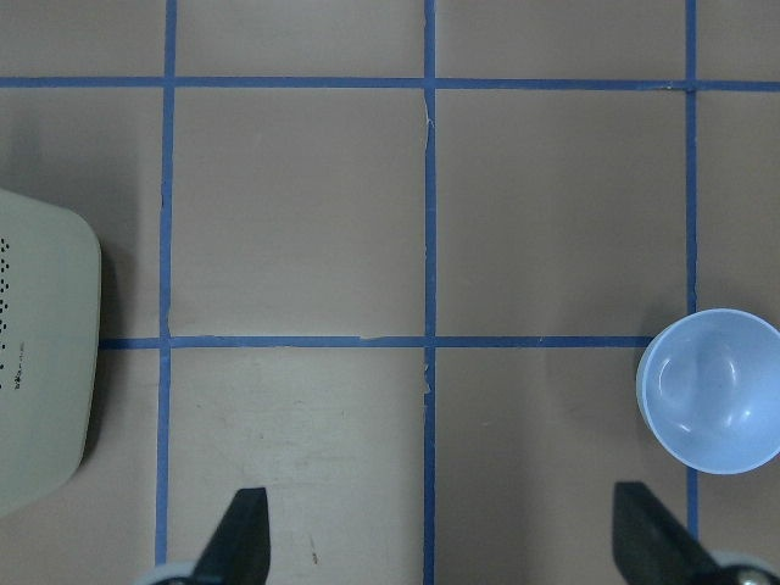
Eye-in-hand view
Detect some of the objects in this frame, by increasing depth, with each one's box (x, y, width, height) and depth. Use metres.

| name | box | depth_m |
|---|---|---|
| white plastic box | [0, 189, 101, 327] | 0.426 |
| light blue bowl | [636, 308, 144, 166] | 0.513 |

